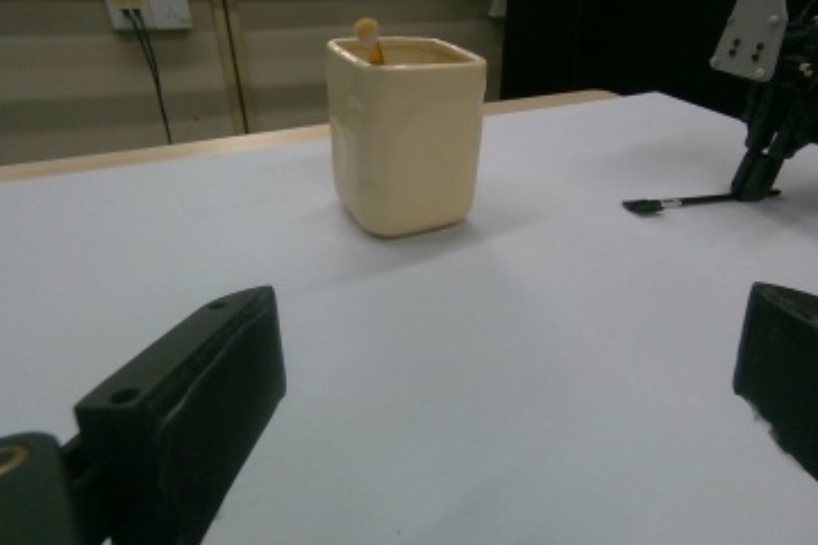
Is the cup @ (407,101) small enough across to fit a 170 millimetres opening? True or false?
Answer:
true
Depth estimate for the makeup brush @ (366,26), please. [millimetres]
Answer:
244 millimetres
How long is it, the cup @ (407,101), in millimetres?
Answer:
135 millimetres
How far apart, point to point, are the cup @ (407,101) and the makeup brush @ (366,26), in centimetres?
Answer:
4.4 centimetres
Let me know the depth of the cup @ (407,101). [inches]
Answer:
10.8 inches
